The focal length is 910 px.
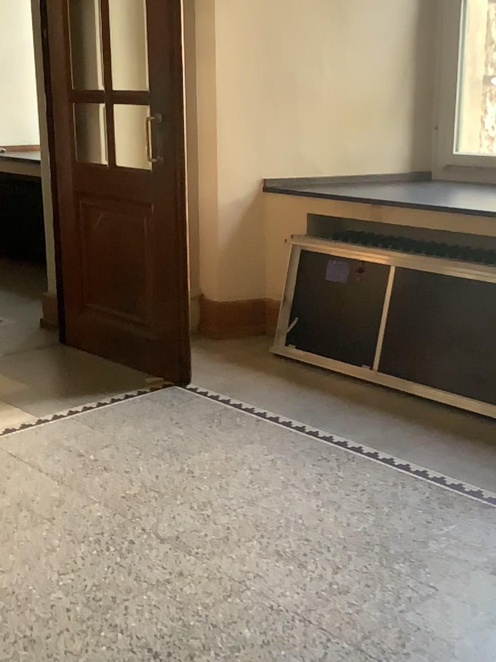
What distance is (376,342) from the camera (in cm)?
465

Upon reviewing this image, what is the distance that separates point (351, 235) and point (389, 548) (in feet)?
7.34

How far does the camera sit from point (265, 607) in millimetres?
2651

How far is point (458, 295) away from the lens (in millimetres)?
4317

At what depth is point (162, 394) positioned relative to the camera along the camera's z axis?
4.46 m

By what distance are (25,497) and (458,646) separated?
65.0 inches

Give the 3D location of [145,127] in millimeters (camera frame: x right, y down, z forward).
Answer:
(-505, -997, 4441)

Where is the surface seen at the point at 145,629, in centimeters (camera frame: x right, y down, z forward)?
(-28, 82, 255)

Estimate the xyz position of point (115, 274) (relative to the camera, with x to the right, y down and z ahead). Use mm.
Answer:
(-701, -302, 4805)

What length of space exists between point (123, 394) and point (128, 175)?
3.63 ft

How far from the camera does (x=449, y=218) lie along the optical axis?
4558 mm

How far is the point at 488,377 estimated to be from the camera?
421 centimetres

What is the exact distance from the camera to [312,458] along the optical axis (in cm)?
372

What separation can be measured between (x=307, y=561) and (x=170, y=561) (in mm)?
434

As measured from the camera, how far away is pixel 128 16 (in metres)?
4.48

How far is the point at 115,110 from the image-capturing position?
4640mm
